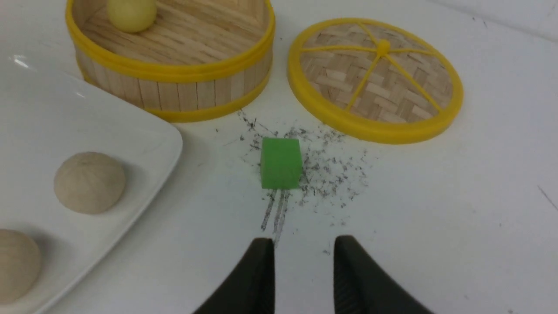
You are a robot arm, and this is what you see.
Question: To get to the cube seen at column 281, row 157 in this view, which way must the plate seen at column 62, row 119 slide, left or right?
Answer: Right

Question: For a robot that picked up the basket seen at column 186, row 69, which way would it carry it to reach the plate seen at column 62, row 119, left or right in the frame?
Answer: Left

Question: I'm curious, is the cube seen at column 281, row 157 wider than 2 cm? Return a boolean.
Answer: True

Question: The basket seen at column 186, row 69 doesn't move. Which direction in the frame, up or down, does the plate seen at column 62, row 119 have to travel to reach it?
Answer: Up

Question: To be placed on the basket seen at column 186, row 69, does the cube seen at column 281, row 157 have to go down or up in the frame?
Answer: Up

